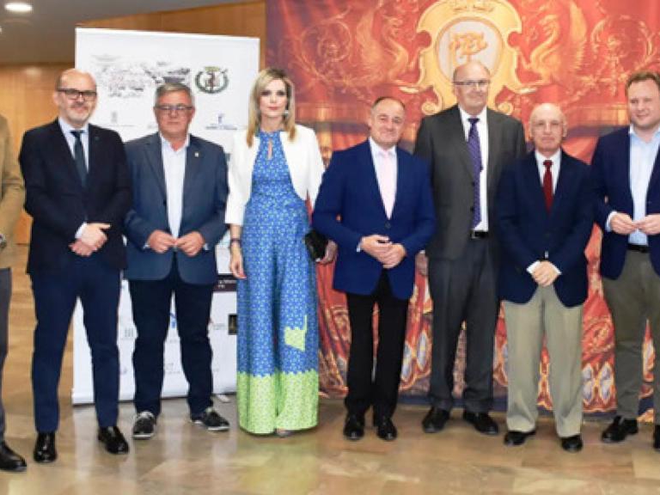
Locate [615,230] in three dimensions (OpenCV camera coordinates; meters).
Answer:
(1.29, -0.08, 4.02)

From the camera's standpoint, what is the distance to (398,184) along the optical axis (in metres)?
4.20

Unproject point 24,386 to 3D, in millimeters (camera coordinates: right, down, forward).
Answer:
(-1833, 833, 5451)

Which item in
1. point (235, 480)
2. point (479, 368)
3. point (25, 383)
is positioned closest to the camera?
point (235, 480)

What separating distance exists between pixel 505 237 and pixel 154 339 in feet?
5.79

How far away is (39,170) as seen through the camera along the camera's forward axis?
12.8ft

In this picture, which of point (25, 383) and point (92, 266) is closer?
point (92, 266)

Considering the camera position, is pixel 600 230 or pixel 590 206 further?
pixel 600 230

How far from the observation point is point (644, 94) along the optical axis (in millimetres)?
4022

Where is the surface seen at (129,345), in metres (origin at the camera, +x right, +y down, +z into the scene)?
(-1.14, 0.56, 5.16)

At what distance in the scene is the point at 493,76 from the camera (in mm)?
4874

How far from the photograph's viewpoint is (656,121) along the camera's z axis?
407cm

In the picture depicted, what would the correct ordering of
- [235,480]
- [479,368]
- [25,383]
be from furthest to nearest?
[25,383]
[479,368]
[235,480]

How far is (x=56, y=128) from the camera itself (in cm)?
394

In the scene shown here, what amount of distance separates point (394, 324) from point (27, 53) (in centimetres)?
1183

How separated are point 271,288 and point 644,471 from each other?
1871 mm

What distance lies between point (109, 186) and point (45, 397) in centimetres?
97

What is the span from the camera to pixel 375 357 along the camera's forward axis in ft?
15.4

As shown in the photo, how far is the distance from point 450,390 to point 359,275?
0.81m

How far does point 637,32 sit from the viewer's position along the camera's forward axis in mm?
4623

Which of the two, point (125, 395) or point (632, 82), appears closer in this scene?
point (632, 82)

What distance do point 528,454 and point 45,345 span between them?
87.3 inches

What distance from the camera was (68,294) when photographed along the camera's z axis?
155 inches
